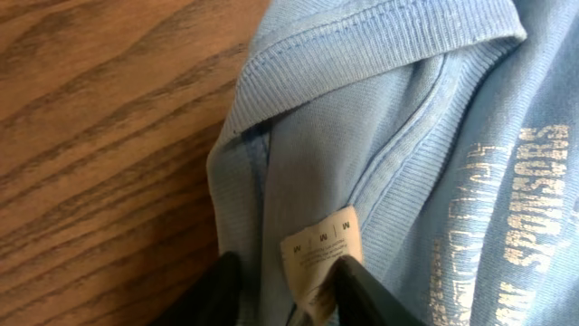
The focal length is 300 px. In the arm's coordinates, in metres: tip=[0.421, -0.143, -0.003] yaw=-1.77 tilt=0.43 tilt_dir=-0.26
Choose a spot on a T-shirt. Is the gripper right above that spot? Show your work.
T-shirt: at (403, 118)
Going straight down, the gripper lands at: (287, 267)
Gap right in the picture ~ 0.034 m
Gap up in the picture ~ 0.048 m
Picture right, in the arm's axes = (cos(yaw), sin(yaw)) = (cos(-1.77), sin(-1.77)) = (-0.198, -0.980)
Picture up, in the arm's axes = (-sin(yaw), cos(yaw)) = (0.980, -0.198)
Move = gap right * picture right + gap up * picture up = 0.034 * (-0.198, -0.980) + 0.048 * (0.980, -0.198) = (0.040, -0.043) m
Goal = tip + move = (0.421, -0.143) + (0.040, -0.043) = (0.461, -0.186) m
Length of the move = sqrt(0.040**2 + (-0.043)**2) = 0.059 m
Lined up (within 0.02 m)? 0.059 >= 0.02, so no
